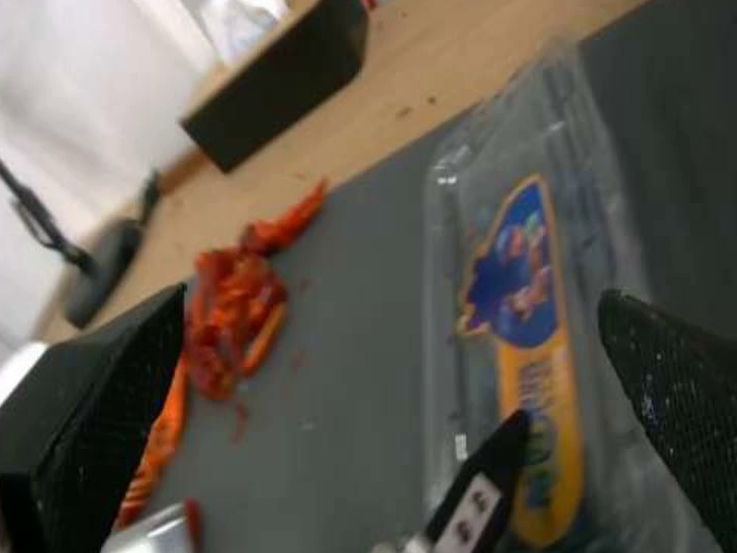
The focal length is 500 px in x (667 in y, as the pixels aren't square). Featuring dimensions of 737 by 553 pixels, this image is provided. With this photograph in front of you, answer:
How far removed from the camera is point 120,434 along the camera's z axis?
89 millimetres

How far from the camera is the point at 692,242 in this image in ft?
0.81

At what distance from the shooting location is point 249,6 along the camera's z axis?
22.31 inches

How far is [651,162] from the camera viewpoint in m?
0.28

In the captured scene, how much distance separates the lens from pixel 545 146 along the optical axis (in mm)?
329

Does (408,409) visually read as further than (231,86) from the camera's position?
No

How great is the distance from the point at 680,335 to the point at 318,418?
10.51 inches

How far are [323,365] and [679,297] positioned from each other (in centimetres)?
22.0

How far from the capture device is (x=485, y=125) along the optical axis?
0.38 m

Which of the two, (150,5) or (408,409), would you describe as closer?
(408,409)

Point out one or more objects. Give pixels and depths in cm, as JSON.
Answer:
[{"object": "container", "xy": [572, 246], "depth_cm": 28.2}]

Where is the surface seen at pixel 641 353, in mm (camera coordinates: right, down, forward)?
(56, 12, 105)

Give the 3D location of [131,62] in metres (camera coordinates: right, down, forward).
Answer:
(-0.321, -0.216, 0.655)

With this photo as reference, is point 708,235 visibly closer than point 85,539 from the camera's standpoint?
No

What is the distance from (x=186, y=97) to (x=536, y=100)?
50.7cm

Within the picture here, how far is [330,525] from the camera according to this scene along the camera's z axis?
0.950 feet

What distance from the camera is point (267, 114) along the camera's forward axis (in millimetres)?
584

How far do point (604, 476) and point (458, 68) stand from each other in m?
0.30
